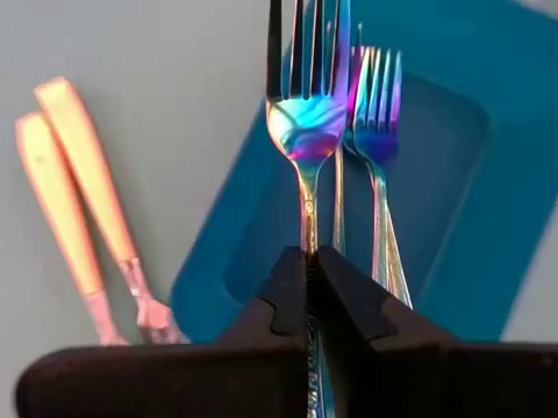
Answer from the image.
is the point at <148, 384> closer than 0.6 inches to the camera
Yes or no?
No.
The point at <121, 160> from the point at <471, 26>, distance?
7.7 inches.
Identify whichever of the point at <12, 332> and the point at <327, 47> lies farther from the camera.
The point at <12, 332>.
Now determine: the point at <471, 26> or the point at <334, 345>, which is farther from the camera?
The point at <471, 26>.
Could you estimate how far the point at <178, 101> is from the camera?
8.7 inches.
